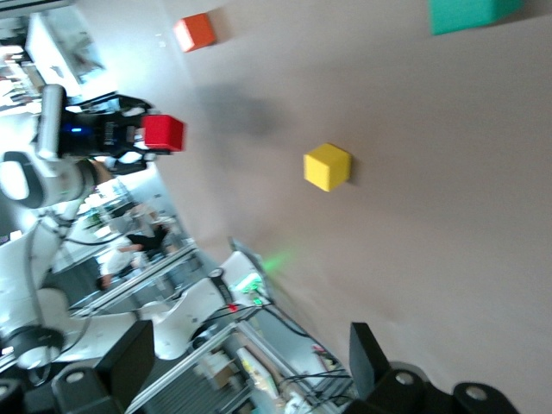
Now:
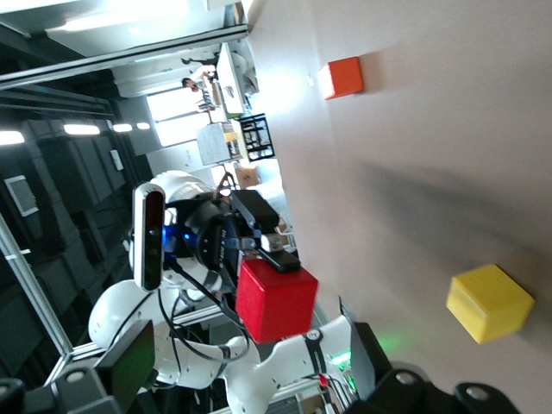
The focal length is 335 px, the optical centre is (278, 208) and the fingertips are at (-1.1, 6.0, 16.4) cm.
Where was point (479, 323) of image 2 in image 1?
[325, 175]
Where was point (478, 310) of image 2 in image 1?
[322, 166]
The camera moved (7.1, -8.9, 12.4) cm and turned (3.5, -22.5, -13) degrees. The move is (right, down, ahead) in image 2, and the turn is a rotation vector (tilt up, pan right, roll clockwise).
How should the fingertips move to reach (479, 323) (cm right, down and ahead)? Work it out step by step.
In image 1: (325, 175)
Lens distortion: small
Corrected for the turn = (325, 175) rotated by (-3.5, 22.5, 13) degrees = (479, 222)
Parallax in y = 222 - 323 = -101 px
Pixels from centre = 222 - 208 = 14 px
Depth = (focal length * move down - pixels from centre * move ahead) / parallax = (335 * (-8.9) - 14 * 12.4) / (-101) = (-2981.5 - 173.6) / (-101) = -3155.1 / (-101) = 31.2 cm
Right of the camera ~ 19.0 cm
Down from the camera ~ 10.9 cm
Offset = (right, down, depth) - fingertips = (19.0, 10.9, 31.2) - (-1.1, 6.0, 16.4) = (20.1, 4.9, 14.8) cm
Would closing now pinch that exact spot? no
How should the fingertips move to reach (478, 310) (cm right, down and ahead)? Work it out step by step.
In image 1: (322, 166)
Lens distortion: small
Corrected for the turn = (322, 166) rotated by (-3.5, 22.5, 13) degrees = (477, 211)
Parallax in y = 211 - 310 = -99 px
Pixels from centre = 211 - 208 = 3 px
Depth = (focal length * move down - pixels from centre * move ahead) / parallax = (335 * (-8.9) - 3 * 12.4) / (-99) = (-2981.5 - 37.2) / (-99) = -3018.7 / (-99) = 30.5 cm
Right of the camera ~ 18.4 cm
Down from the camera ~ 9.4 cm
Offset = (right, down, depth) - fingertips = (18.4, 9.4, 30.5) - (-1.1, 6.0, 16.4) = (19.5, 3.4, 14.1) cm
Would closing now pinch that exact spot? no
